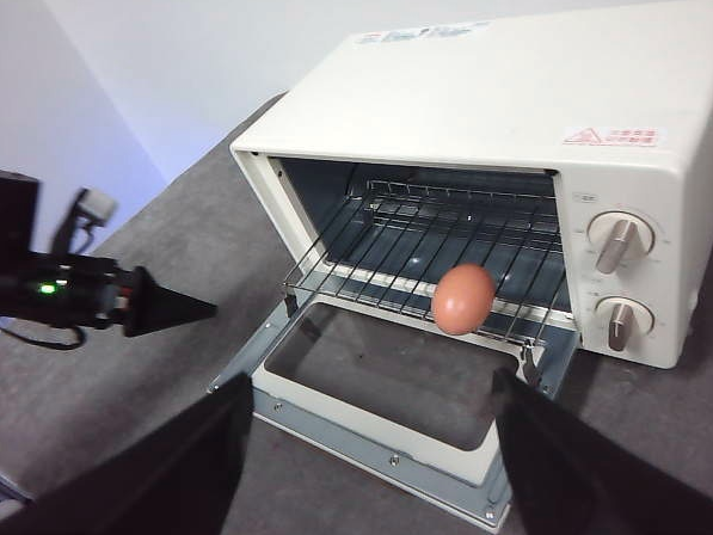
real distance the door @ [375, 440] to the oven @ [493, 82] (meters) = 0.289
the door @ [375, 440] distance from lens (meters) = 0.432
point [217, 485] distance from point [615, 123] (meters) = 0.298
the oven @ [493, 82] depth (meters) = 0.390
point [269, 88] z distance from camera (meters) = 0.965
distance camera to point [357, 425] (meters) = 0.450
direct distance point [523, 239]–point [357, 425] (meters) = 0.230
